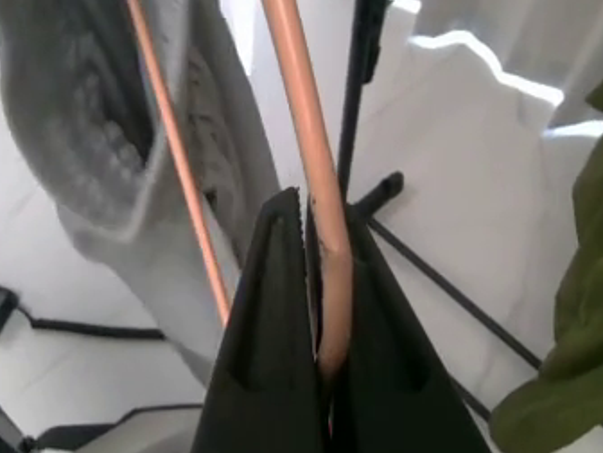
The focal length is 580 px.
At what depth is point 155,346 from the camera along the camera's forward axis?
3.675ft

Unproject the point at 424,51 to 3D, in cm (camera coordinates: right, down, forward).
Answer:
(31.7, -45.5, 152.8)

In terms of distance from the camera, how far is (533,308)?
1.187 m

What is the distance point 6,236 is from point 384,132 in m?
0.898

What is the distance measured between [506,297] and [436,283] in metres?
0.140

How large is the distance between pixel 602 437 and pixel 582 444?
4.1 cm

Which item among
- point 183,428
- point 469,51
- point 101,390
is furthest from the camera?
point 469,51

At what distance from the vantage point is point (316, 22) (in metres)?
1.573

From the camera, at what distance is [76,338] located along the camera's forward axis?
1.117 m

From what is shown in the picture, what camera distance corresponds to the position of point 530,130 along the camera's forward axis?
55.48 inches

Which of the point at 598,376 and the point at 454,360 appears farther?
the point at 454,360

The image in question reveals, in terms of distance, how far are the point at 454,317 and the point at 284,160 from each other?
508 millimetres

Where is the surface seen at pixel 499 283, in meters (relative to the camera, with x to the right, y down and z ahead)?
(0.404, 0.115, 1.215)

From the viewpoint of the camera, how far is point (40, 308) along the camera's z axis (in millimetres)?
1143

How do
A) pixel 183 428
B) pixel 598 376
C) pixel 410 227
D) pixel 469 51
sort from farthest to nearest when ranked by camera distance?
1. pixel 469 51
2. pixel 410 227
3. pixel 183 428
4. pixel 598 376

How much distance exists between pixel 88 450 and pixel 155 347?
13.88 inches

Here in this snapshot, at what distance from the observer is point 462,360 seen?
3.709 feet

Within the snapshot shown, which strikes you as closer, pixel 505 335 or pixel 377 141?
pixel 505 335

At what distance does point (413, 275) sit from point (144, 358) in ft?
1.863

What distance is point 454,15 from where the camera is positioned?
148.3cm

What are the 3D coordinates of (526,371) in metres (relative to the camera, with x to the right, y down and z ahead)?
(0.422, 0.271, 1.118)

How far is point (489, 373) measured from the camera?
1119 millimetres

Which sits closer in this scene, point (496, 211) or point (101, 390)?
point (101, 390)
